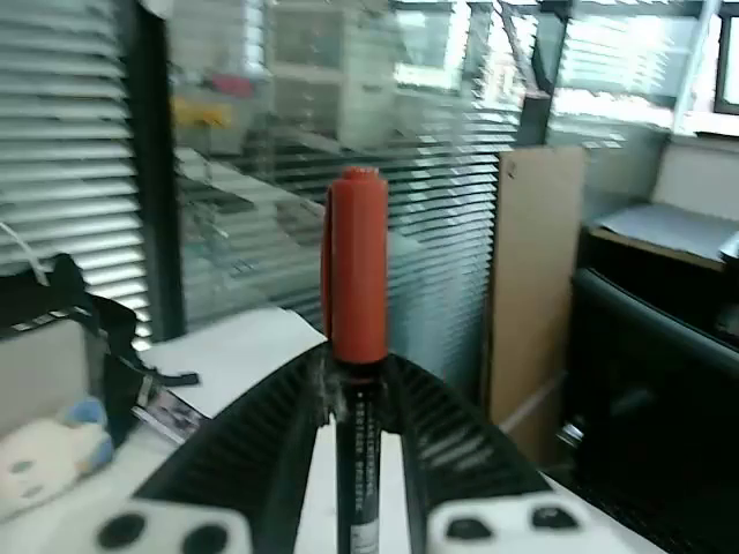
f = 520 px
Measured from the camera, the point at (441, 338) sits behind the pen @ (356, 266) by 108.5 centimeters.
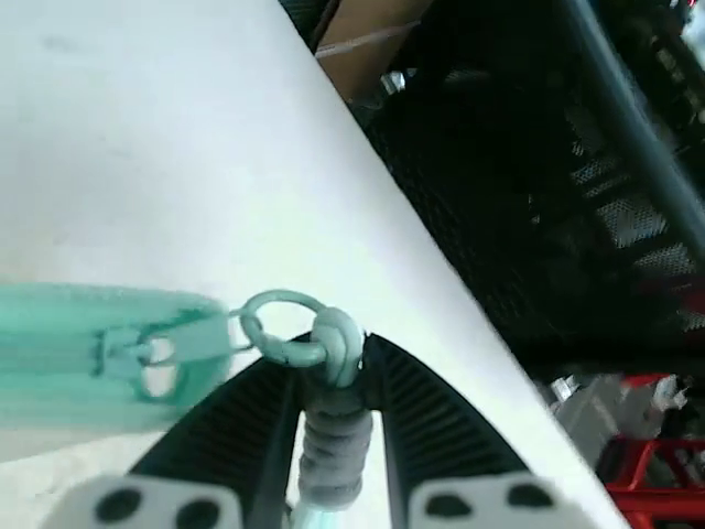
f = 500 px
Measured from the camera, the point at (564, 227) sits behind the point at (26, 208) by 20.2 centimeters.
